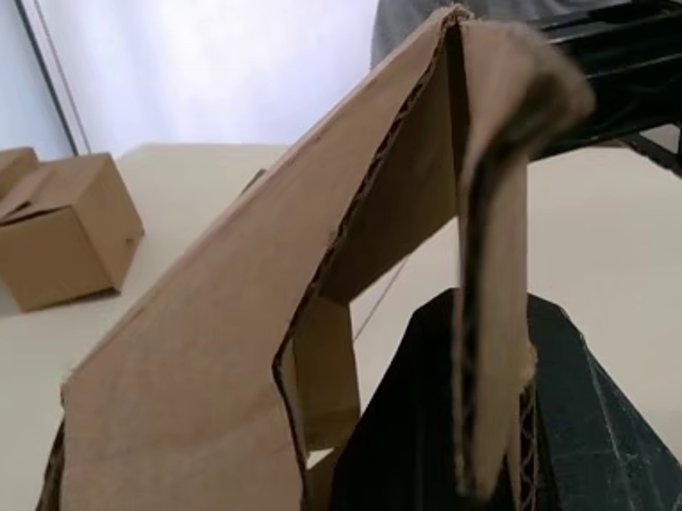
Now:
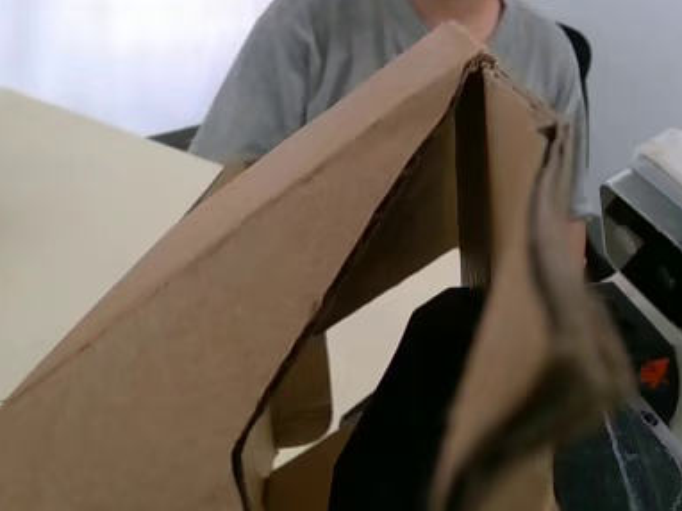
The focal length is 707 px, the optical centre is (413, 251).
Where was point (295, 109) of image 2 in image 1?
hidden
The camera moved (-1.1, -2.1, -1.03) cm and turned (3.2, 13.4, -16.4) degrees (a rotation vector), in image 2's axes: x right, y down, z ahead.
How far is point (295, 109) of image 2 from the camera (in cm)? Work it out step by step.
In image 1: hidden, so can't triangulate
Depth by eye ≈ 89.2 cm
